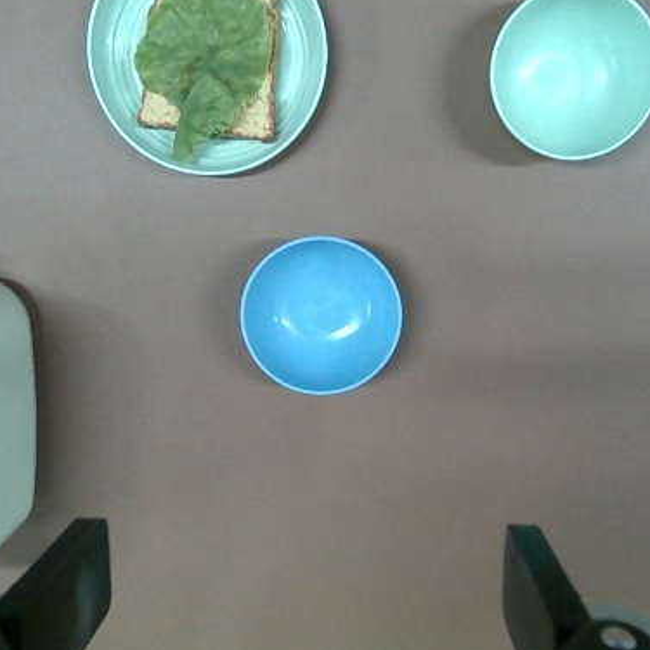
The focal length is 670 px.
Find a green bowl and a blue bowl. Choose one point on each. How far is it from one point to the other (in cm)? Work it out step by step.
Green bowl: at (578, 61), depth ≈ 56.1 cm
Blue bowl: at (319, 300), depth ≈ 60.2 cm
Difference across the image ≈ 29.6 cm
Depth difference = 60.2 − 56.1 = 4.1 cm
Distance = √(difference across the image² + depth difference²) = √(29.6² + 4.1²) = 29.9 cm
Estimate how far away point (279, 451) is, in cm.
64.2
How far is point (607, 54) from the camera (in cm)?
55.1
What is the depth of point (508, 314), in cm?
61.4
